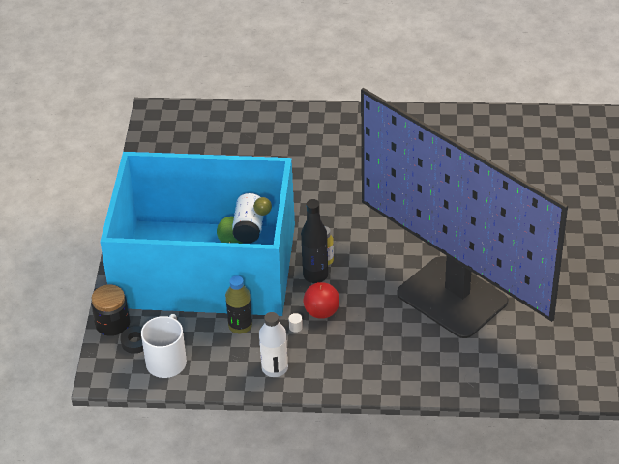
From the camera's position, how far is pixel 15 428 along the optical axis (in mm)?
4255

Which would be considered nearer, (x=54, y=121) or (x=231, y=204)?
(x=231, y=204)

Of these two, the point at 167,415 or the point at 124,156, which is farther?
the point at 167,415

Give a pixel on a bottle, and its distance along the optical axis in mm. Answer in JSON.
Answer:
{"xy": [314, 246], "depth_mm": 3623}

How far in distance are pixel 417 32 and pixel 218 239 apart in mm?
1850

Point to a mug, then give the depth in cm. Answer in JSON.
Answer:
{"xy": [163, 346], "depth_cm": 344.9}

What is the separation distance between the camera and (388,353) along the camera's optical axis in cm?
355.2

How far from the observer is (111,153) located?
16.506 feet

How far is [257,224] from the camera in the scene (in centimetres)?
369.5

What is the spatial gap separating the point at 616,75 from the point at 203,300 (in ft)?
7.044

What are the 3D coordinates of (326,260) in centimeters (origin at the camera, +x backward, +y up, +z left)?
(-368.0, -6.6, -3.9)

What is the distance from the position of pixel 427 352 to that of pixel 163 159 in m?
0.771

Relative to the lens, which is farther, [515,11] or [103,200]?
[515,11]

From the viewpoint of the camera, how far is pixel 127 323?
361.1cm

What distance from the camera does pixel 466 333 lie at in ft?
11.722

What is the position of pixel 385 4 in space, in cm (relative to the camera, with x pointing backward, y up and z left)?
(-554.3, 79.9, -26.6)

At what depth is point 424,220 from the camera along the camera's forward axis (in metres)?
3.570

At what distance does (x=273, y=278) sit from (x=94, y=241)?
1327 mm

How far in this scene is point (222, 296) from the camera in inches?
142.17
